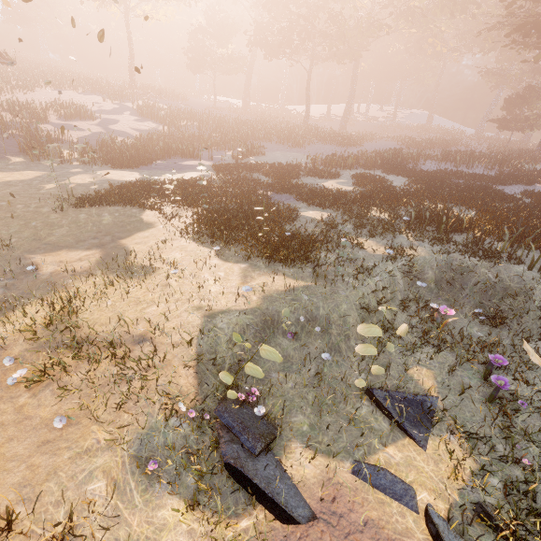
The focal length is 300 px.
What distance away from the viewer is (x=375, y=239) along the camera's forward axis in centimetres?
1120

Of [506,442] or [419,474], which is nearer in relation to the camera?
[419,474]

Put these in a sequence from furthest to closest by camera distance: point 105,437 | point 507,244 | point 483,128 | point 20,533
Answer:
point 483,128, point 507,244, point 105,437, point 20,533

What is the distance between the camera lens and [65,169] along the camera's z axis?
19.4m

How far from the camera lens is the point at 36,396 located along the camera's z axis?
5482mm

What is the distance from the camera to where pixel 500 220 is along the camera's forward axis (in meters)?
13.3

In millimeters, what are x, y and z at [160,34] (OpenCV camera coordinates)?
(-22289, -47619, 59858)

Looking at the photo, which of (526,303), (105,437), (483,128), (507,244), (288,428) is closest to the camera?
(105,437)

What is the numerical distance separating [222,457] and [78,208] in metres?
12.7

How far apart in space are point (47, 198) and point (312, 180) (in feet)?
49.2

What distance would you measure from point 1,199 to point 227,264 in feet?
40.4

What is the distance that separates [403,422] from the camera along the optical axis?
5.79m

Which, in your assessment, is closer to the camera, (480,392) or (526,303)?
(480,392)

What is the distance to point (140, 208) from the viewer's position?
13.3 m

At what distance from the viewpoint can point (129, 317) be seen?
6.96 m

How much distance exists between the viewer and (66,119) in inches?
1119

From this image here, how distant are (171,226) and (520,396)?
11.6 m

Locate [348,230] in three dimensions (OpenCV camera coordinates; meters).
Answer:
(3.11, -1.62, 12.20)

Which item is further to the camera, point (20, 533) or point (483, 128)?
point (483, 128)

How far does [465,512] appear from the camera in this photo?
4651mm

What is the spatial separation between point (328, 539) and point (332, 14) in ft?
153

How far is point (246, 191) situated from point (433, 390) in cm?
1260

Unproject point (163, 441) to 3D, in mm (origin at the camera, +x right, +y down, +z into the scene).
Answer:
(-1803, 2858, 4919)
